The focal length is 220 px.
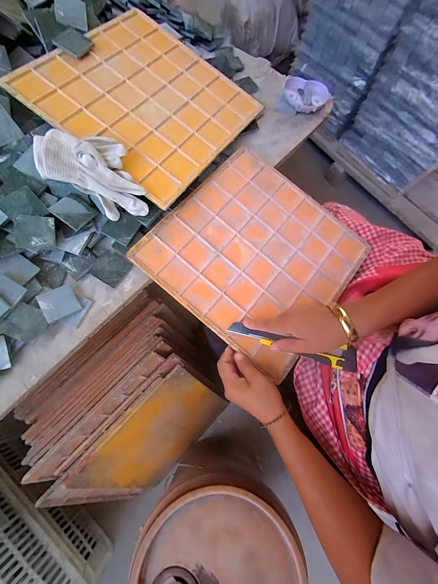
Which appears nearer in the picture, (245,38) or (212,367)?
(212,367)

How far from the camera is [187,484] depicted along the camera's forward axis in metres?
0.42

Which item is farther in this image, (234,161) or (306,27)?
(306,27)

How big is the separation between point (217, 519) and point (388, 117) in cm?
119.7

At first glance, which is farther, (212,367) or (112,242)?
(212,367)

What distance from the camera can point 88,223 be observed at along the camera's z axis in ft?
1.18

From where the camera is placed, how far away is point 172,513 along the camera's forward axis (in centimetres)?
38.7

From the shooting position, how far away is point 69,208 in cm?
34.2

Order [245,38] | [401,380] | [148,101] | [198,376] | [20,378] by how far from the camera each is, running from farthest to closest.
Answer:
[245,38] > [198,376] > [148,101] > [20,378] > [401,380]

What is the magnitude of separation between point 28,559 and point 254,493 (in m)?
0.49

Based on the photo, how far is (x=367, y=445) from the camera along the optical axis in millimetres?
294

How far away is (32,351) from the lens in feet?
1.09

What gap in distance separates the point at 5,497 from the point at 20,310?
52.9 cm

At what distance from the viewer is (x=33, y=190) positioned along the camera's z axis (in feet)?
1.09

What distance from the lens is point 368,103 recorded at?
77.7 centimetres

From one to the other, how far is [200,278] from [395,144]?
0.91 meters

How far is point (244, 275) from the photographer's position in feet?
1.26

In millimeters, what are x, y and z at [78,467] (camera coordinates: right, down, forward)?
(-285, 355, 449)

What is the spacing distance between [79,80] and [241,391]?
1.838ft

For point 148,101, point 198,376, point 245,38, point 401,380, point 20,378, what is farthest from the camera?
point 245,38

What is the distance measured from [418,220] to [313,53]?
76.1 centimetres

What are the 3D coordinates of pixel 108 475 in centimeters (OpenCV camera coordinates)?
(-25.3, 42.0, 50.8)

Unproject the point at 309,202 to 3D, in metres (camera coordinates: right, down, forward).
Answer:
(0.177, -0.176, 0.434)
